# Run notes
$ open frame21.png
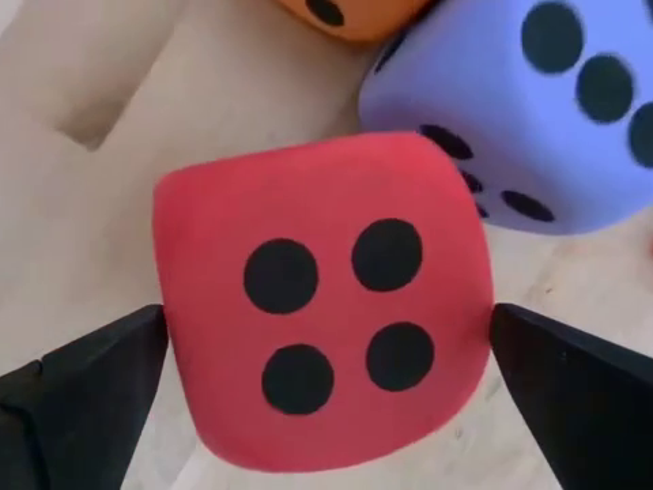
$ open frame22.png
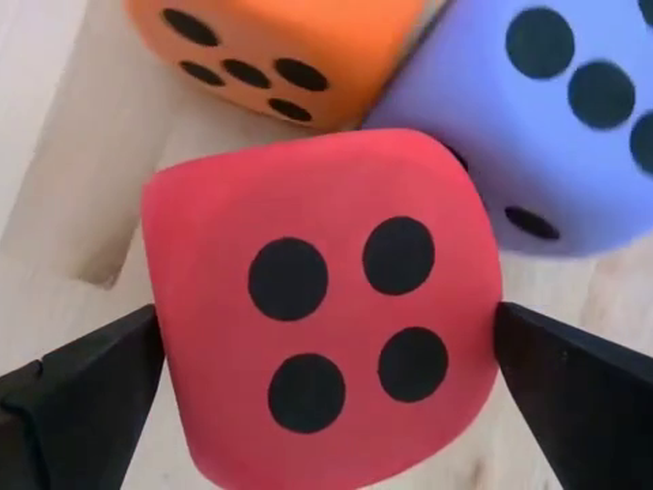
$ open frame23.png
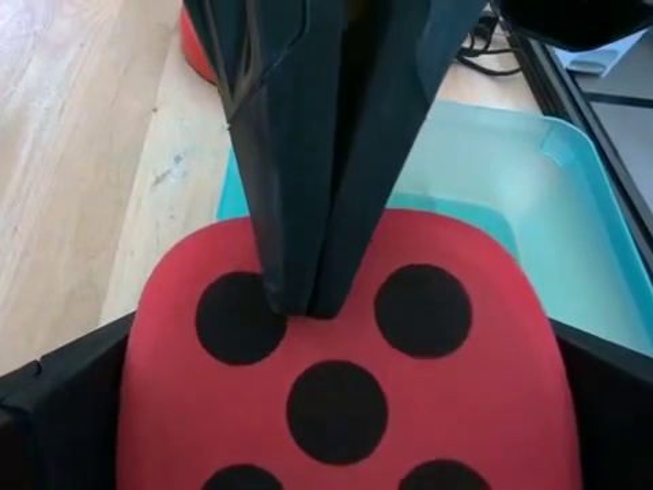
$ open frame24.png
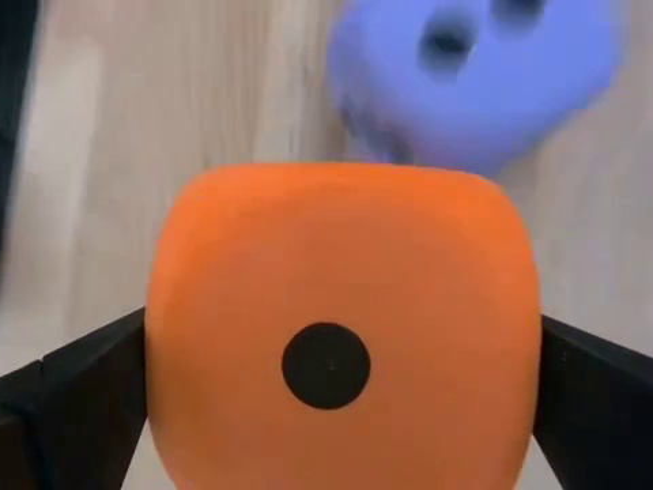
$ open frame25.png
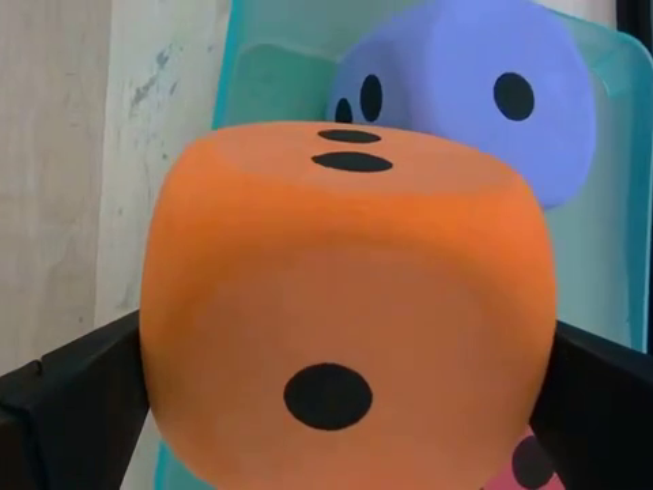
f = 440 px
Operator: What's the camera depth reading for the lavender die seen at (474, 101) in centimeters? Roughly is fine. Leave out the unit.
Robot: 14
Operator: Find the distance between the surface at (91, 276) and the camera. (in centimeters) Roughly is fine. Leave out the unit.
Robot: 18
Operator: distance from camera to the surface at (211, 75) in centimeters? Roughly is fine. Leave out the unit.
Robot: 20
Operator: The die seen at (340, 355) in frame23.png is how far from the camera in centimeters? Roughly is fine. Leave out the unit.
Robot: 8
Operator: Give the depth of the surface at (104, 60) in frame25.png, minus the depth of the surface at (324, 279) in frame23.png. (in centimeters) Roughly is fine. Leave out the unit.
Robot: 11
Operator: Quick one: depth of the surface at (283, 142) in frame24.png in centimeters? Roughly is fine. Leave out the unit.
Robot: 23
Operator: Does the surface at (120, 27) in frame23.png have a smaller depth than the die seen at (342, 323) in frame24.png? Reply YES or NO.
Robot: NO
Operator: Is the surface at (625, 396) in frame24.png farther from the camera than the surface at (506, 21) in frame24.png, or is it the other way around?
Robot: surface at (506, 21) in frame24.png
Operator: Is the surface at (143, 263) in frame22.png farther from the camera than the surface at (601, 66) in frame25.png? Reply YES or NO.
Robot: NO
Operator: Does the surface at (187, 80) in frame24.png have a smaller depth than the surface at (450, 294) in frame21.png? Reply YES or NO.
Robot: NO
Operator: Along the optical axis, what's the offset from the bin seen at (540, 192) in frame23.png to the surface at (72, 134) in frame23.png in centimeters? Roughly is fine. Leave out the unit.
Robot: -5
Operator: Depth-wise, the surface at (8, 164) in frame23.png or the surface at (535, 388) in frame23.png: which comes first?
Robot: surface at (535, 388) in frame23.png
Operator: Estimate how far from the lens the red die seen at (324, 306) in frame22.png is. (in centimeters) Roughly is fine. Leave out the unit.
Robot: 9
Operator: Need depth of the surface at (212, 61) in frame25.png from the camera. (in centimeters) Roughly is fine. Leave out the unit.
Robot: 20
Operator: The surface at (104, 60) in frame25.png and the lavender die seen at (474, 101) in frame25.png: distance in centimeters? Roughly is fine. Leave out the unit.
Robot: 16
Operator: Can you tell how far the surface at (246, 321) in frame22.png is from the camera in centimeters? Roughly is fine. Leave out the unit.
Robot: 9
